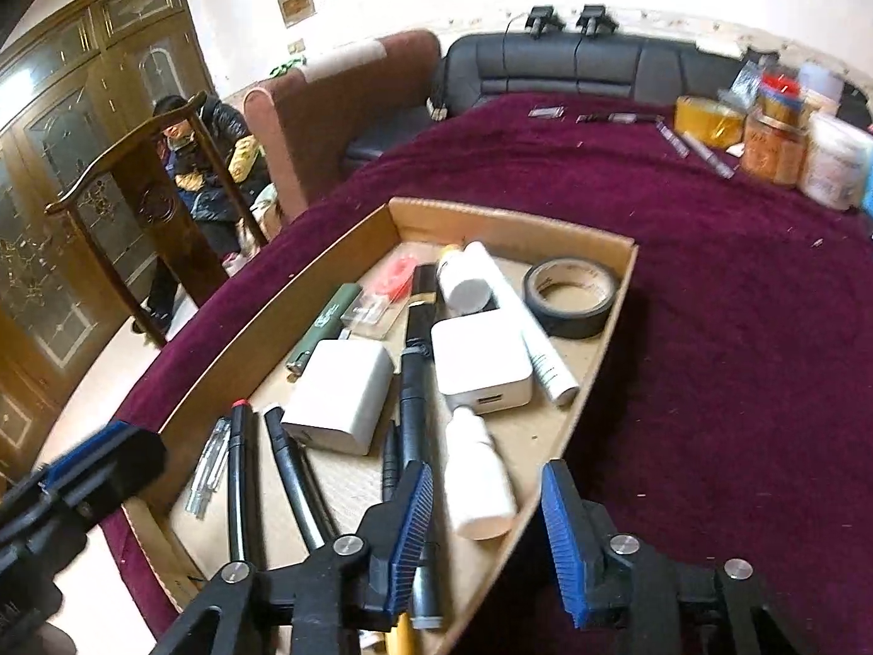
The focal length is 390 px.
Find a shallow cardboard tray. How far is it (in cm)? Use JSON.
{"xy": [541, 435], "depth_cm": 18.6}
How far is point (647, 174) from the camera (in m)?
0.345
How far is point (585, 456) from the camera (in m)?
0.177
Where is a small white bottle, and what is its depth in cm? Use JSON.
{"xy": [475, 470], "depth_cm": 15.4}
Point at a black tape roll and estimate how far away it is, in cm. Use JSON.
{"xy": [570, 294], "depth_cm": 23.7}
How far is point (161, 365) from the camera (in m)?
0.254
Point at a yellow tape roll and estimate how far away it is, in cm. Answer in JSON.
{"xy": [706, 121], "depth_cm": 38.4}
